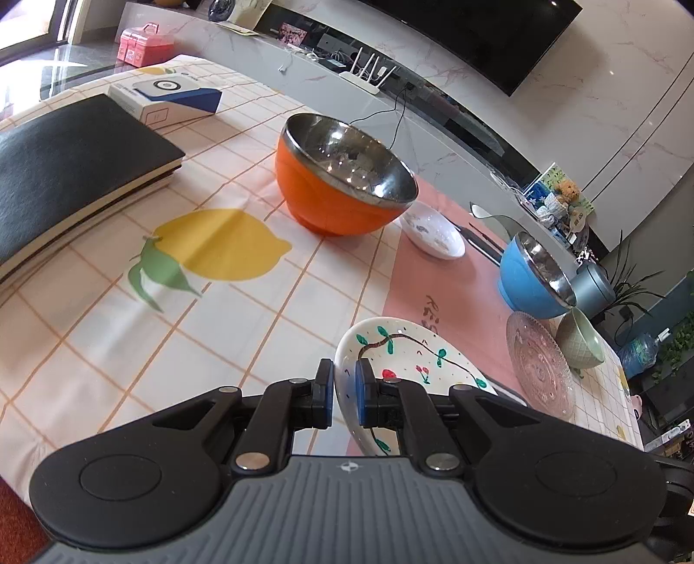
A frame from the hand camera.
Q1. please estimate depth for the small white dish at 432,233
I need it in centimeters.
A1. About 38.3 centimeters.

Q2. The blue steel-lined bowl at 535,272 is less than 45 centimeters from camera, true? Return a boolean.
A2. True

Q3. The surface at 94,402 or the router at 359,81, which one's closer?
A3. The surface at 94,402.

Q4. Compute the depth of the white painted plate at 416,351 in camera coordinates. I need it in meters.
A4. About 0.202 meters.

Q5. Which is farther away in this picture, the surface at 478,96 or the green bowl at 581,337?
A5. The surface at 478,96.

